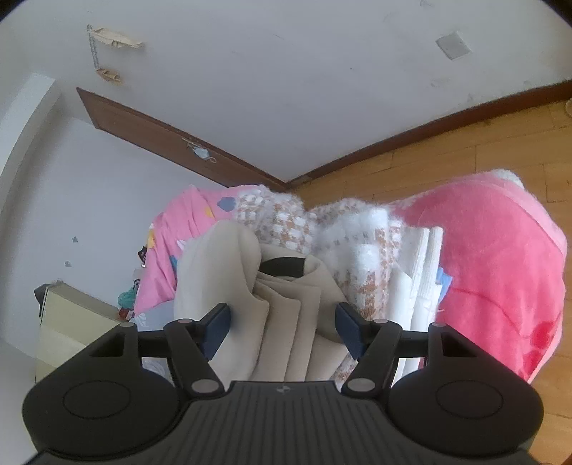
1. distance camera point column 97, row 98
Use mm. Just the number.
1479
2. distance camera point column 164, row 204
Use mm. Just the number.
2527
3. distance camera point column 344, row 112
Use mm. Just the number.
1081
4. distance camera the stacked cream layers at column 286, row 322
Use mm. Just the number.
128
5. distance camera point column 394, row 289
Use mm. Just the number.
145
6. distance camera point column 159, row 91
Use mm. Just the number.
1290
